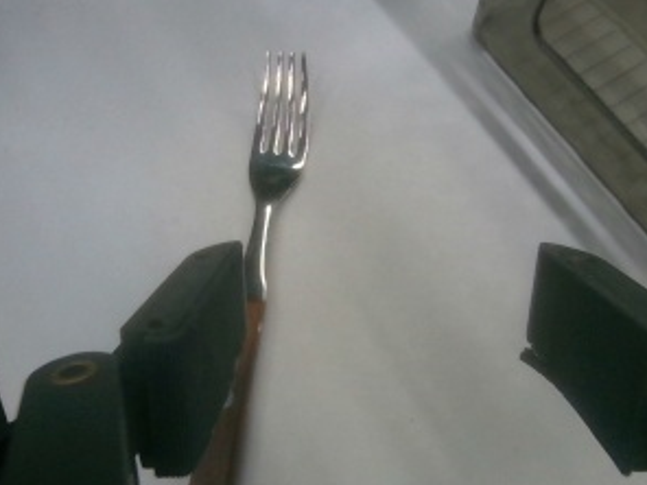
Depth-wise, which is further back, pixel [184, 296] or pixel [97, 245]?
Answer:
Pixel [97, 245].
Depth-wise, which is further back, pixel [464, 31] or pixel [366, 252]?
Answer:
Pixel [464, 31].
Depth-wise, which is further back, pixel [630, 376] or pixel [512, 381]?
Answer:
Pixel [512, 381].
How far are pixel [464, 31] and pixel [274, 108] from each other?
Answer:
Close to 9.8 centimeters.
